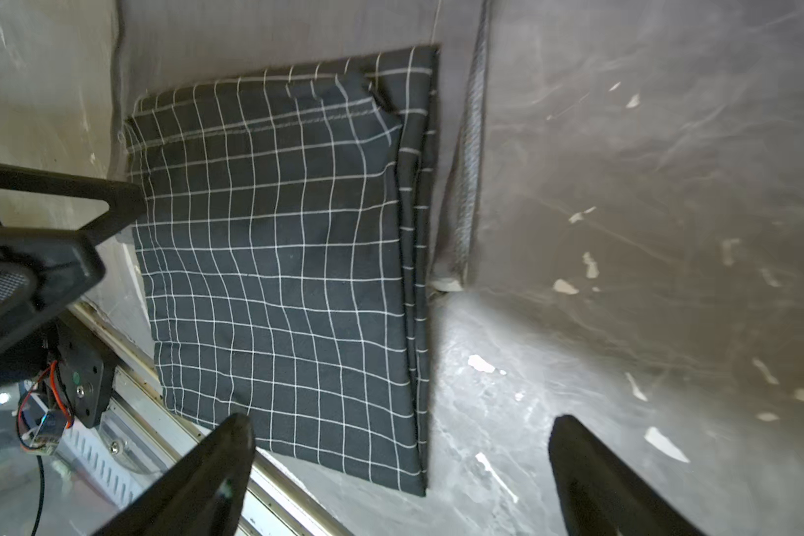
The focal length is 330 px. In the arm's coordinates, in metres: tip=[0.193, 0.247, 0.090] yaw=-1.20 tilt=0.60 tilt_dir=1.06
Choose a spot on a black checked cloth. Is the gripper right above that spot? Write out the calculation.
Black checked cloth: pixel (282, 164)
Going straight down, the gripper lands at: (460, 346)
Gap right in the picture ≈ -0.095 m
Gap up in the picture ≈ 0.090 m
Picture right, in the arm's axes = (cos(yaw), sin(yaw)) = (cos(-1.20), sin(-1.20)) = (0.362, -0.932)
Picture up, in the arm's axes = (-sin(yaw), cos(yaw)) = (0.932, 0.362)
Move = gap right × picture right + gap up × picture up = -0.095 × (0.362, -0.932) + 0.090 × (0.932, 0.362) = (0.049, 0.121) m
Goal = tip + move = (0.193, 0.247) + (0.049, 0.121) = (0.242, 0.368) m
Distance to move = √(0.049² + 0.121²) = 0.131 m
Lined up (within 0.02 m)? 0.131 ≥ 0.02, so no
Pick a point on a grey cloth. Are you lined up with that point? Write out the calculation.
Grey cloth: pixel (226, 15)
Going straight down, the gripper lands at: (460, 346)
Gap right in the picture ≈ -0.136 m
Gap up in the picture ≈ 0.175 m
Picture right, in the arm's axes = (cos(yaw), sin(yaw)) = (cos(-1.20), sin(-1.20)) = (0.362, -0.932)
Picture up, in the arm's axes = (-sin(yaw), cos(yaw)) = (0.932, 0.362)
Move = gap right × picture right + gap up × picture up = -0.136 × (0.362, -0.932) + 0.175 × (0.932, 0.362) = (0.114, 0.190) m
Goal = tip + move = (0.193, 0.247) + (0.114, 0.190) = (0.307, 0.437) m
Distance to move = √(0.114² + 0.190²) = 0.222 m
Lined up (within 0.02 m)? 0.222 ≥ 0.02, so no
